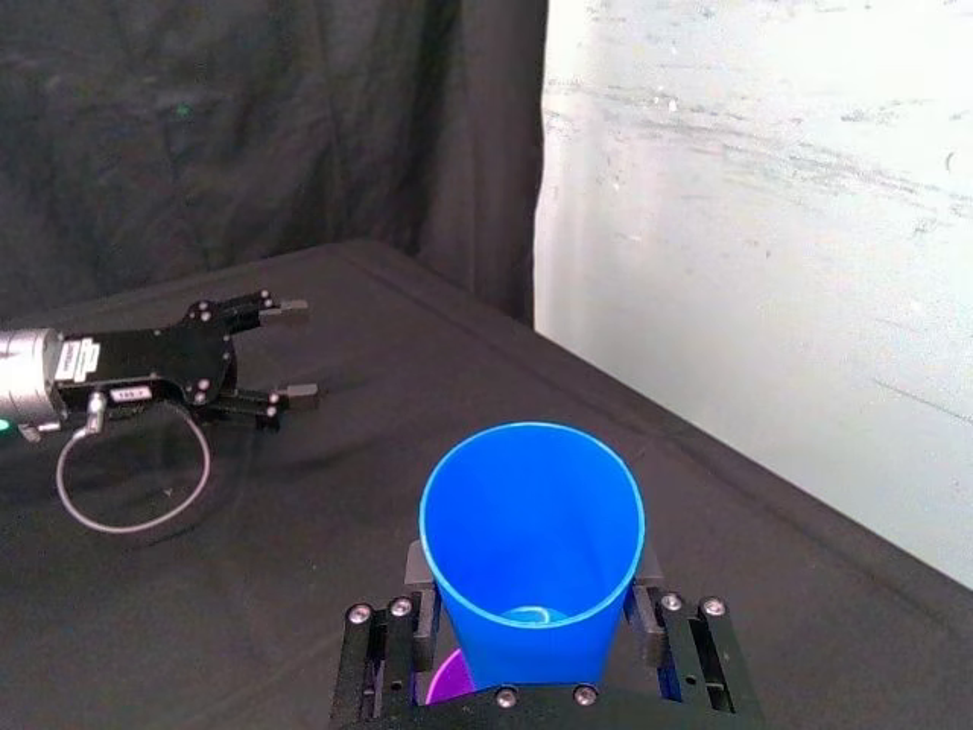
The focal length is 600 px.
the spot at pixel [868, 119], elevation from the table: 19.3 centimetres
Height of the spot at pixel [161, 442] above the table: 0.0 centimetres
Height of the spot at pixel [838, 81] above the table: 22.1 centimetres
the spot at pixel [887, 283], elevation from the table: 5.4 centimetres
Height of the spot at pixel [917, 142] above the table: 18.0 centimetres
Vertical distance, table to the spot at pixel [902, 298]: 4.4 centimetres
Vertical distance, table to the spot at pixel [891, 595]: 0.0 centimetres
